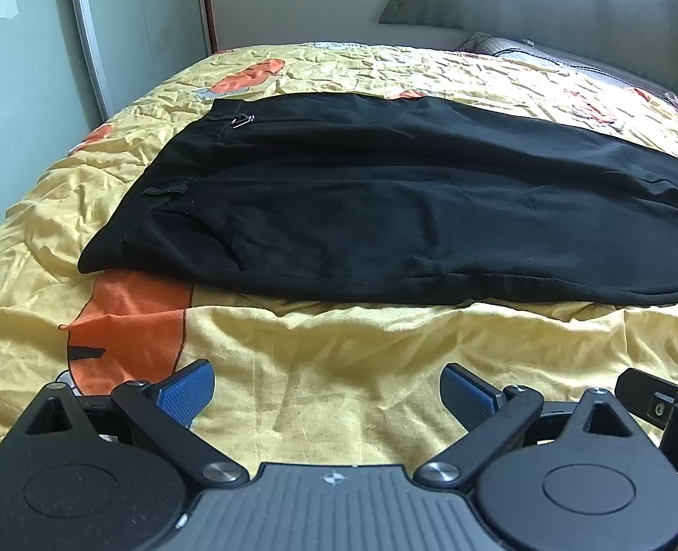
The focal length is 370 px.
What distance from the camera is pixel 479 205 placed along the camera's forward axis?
0.264 metres

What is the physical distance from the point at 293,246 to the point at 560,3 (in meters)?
1.658

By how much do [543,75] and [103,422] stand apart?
2.881 ft

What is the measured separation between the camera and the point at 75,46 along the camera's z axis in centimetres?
64.3

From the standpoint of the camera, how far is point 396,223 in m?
0.247

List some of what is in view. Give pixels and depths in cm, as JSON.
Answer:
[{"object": "headboard", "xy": [586, 13], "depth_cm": 100.1}, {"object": "black pants", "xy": [412, 207], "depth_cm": 25.8}]

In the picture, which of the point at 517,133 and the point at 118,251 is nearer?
the point at 118,251

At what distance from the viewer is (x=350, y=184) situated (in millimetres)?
274

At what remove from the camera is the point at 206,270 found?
0.208 meters

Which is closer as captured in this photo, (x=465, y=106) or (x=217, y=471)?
(x=217, y=471)

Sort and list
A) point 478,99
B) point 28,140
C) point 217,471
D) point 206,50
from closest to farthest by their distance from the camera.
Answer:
point 217,471, point 478,99, point 28,140, point 206,50

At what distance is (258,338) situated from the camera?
0.592 feet

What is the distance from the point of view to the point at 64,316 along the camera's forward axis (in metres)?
0.192

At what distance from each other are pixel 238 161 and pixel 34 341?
220 millimetres

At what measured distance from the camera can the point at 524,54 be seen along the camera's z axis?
94.1 centimetres

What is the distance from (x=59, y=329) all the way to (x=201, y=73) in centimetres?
55.9

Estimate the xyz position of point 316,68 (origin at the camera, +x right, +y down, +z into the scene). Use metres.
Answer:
(-0.037, -0.349, 0.557)

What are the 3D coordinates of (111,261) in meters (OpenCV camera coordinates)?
(-0.153, -0.010, 0.217)
